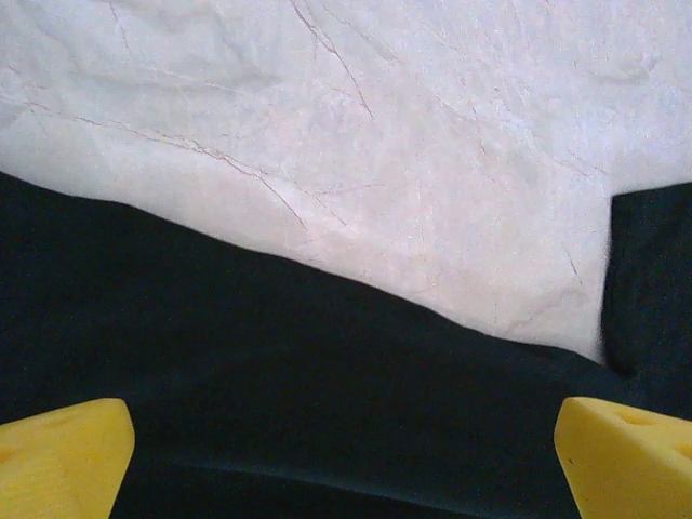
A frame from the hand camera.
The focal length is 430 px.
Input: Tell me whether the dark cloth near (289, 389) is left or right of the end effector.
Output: left
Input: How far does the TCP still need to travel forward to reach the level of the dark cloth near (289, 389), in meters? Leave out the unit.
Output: 0.056
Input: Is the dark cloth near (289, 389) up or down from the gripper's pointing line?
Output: down
